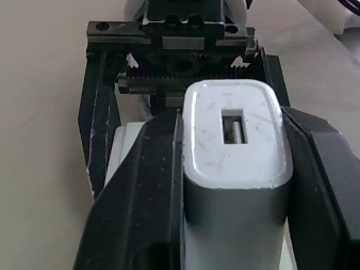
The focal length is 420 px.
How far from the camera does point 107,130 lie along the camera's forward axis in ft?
0.541

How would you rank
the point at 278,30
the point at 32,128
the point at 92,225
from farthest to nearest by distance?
the point at 278,30 > the point at 32,128 > the point at 92,225

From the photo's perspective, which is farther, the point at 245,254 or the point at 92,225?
the point at 245,254

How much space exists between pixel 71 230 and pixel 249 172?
0.118m

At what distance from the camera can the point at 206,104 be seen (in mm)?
96

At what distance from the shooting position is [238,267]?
0.095 m

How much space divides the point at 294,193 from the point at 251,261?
0.067ft

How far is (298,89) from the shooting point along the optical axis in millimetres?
254

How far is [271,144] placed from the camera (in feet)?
0.282

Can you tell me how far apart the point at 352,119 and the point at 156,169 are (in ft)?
0.592

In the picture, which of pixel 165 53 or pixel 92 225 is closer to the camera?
pixel 92 225

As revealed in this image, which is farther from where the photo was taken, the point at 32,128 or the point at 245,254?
the point at 32,128

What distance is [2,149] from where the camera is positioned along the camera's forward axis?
0.222 m

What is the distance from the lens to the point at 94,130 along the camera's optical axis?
0.541ft

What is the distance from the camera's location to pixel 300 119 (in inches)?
3.54

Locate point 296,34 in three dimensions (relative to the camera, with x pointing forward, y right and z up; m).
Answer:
(0.311, 0.089, 0.076)

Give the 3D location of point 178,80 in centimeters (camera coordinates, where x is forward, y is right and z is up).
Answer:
(19.4, -0.1, 2.5)

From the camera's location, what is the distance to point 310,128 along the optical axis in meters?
0.084

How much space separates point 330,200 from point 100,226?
0.036 m

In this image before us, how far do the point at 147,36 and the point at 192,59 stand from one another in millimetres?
23

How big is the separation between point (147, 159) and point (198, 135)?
0.015 metres

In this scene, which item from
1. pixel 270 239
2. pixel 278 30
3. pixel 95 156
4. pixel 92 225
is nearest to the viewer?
pixel 92 225

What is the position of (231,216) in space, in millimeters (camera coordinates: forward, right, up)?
(83, 10, -16)
